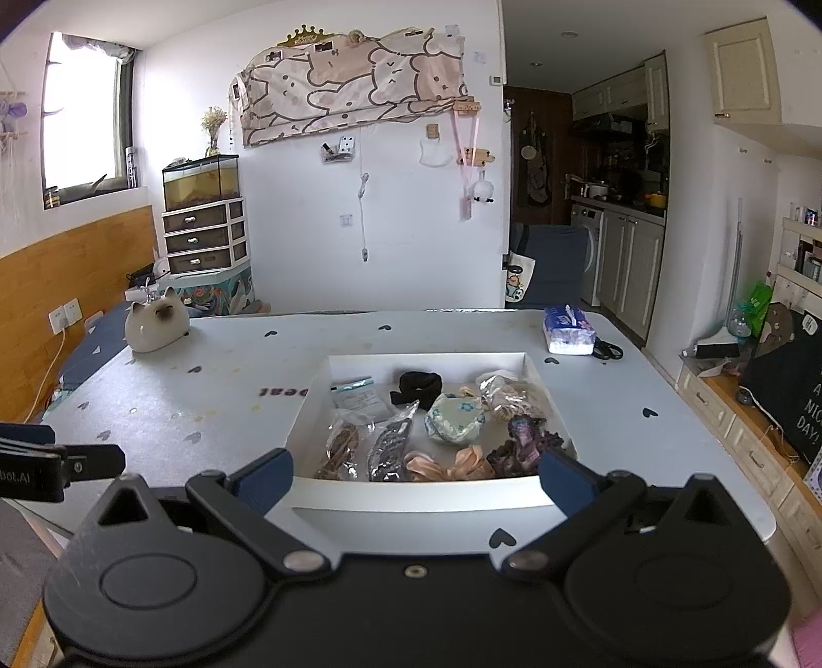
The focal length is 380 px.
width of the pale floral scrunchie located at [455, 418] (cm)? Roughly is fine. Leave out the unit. 7
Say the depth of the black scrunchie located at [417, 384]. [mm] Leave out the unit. 547
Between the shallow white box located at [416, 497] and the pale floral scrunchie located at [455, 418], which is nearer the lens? shallow white box
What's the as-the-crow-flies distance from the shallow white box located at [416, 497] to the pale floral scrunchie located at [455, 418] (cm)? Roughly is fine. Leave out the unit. 12
